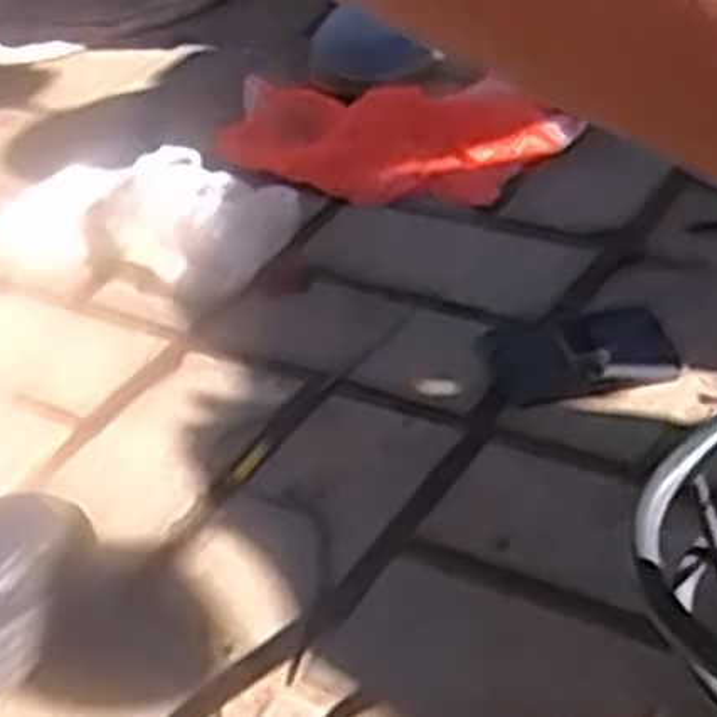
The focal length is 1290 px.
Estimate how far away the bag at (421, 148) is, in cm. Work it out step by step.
Edges: (214, 138), (574, 141)
Actual size ≈ 26.8 cm
Size in pixels = √((574 - 214)² + (141 - 138)²) = 360 px
Distance from the camera = focal length · actual size / size in pixels = 1290 · 26.8 / 360 = 96.0 cm
